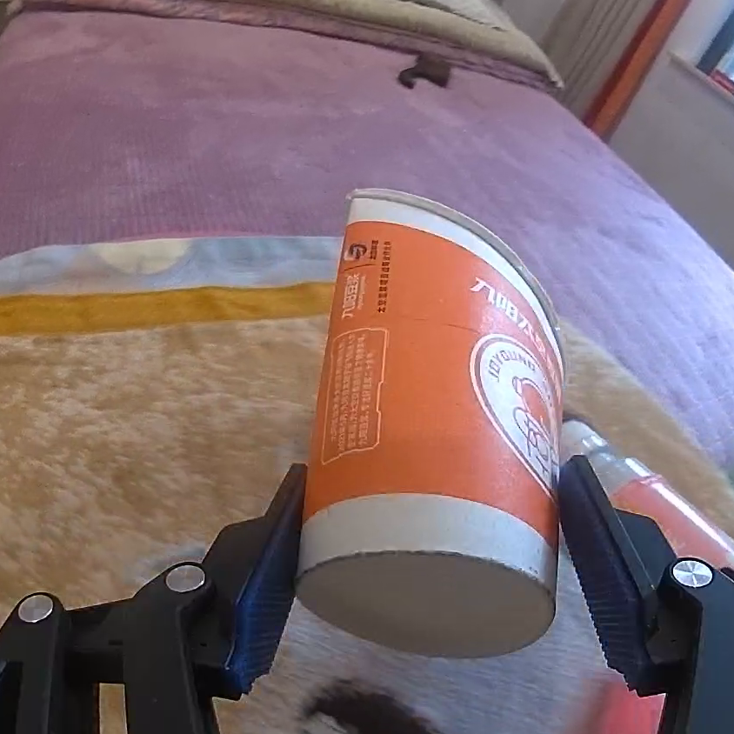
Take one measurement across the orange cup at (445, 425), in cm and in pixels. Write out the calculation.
Actual size ≈ 4.8 cm
Opposite edges: (316, 413), (558, 437)
Size in the image = √((558 - 316)² + (437 - 413)²) = 243 px
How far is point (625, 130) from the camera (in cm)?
222.1
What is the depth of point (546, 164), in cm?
119.3
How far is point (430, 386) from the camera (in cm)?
9.9
